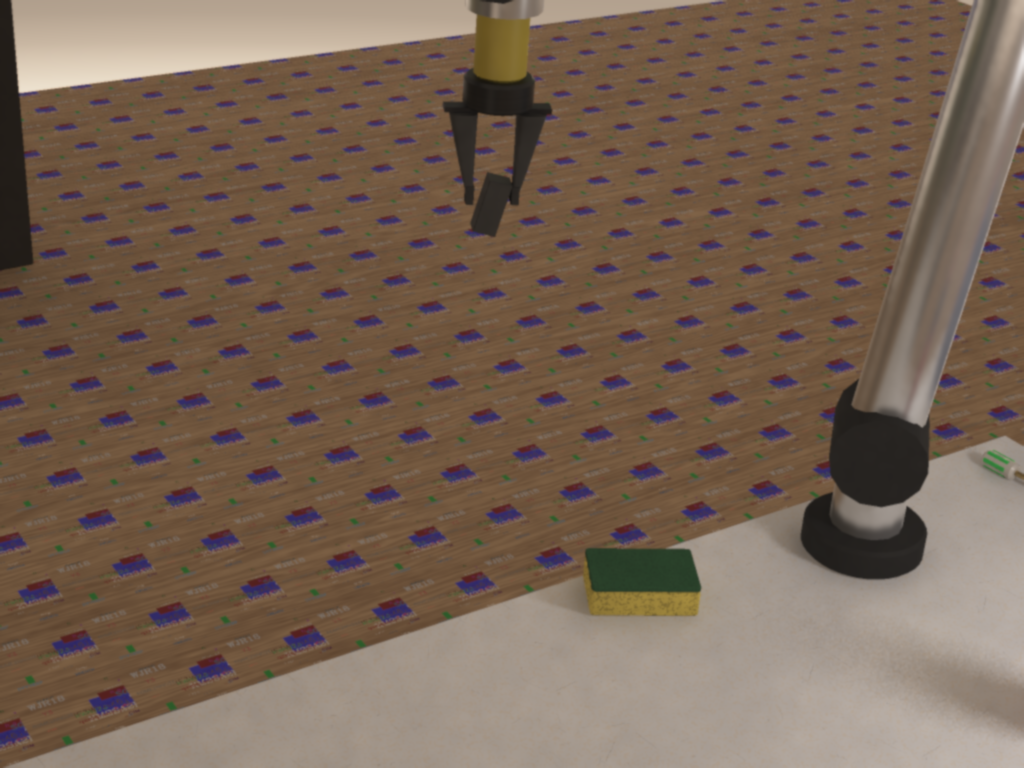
Query: Let me know the depth of the screwdriver @ (1001, 465).
[A] 12.5 feet [B] 6.7 feet [C] 23.3 feet
Result: [B]
Query: Quick one: depth of the spot at pixel (147, 699)?
[A] 52.7 feet [B] 29.9 feet [C] 17.0 feet [D] 9.6 feet
Result: [D]
Query: quick check: the box @ (491, 204) or the spot at pixel (930, 447) closer to cam?
[A] the box @ (491, 204) [B] the spot at pixel (930, 447)
Result: [A]
Query: What's the camera depth reading for the spot at pixel (635, 592)?
[A] 8.9 feet [B] 21.5 feet [C] 13.8 feet [D] 5.7 feet
Result: [D]
Query: Is the spot at pixel (43, 352) nearer the camera than the spot at pixel (915, 305) is?
[A] Yes [B] No
Result: [B]
